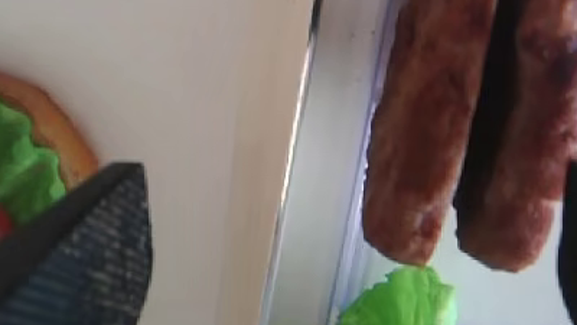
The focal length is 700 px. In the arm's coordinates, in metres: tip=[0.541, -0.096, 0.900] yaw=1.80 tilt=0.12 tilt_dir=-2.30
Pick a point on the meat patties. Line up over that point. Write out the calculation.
Meat patties: at (440, 72)
Spot straight below the gripper: (375, 44)
Offset right in the picture: about 0.015 m
Offset up in the picture: about 0.018 m, after correcting for the viewing angle (in raw pixels, the point is below the landing spot)
Picture right, in the arm's axes = (cos(yaw), sin(yaw)) = (cos(1.80), sin(1.80)) = (-0.227, 0.974)
Picture up, in the arm's axes = (-sin(yaw), cos(yaw)) = (-0.974, -0.227)
Move = offset right * picture right + offset up * picture up = 0.015 * (-0.227, 0.974) + 0.018 * (-0.974, -0.227) = (-0.021, 0.011) m
Goal = tip + move = (0.541, -0.096) + (-0.021, 0.011) = (0.520, -0.085) m
Distance to move = sqrt((-0.021)^2 + 0.011^2) = 0.024 m
Lined up to begin with (within 0.02 m)? 0.024 >= 0.02, so no
